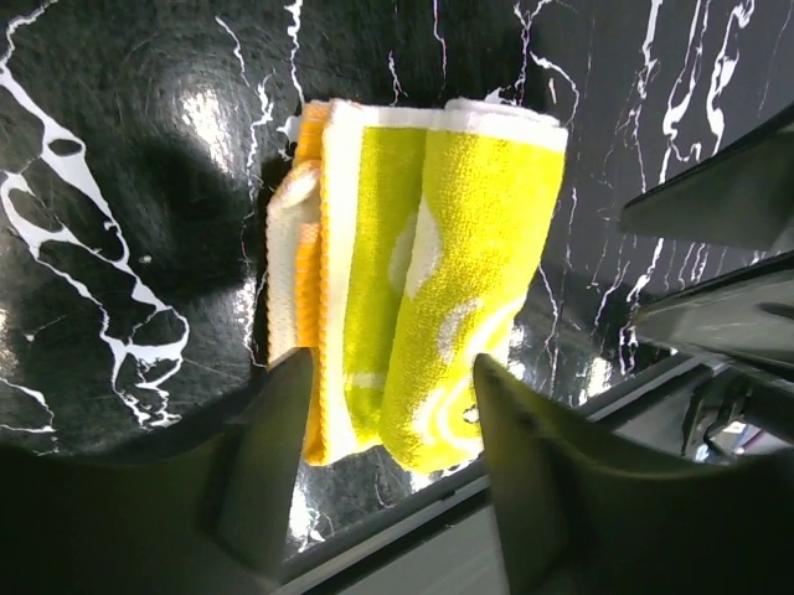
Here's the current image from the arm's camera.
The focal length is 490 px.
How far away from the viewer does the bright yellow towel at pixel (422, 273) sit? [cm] ~16.4 cm
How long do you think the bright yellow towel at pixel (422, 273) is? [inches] ~5.1 in
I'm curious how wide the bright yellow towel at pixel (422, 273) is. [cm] ~9.0 cm
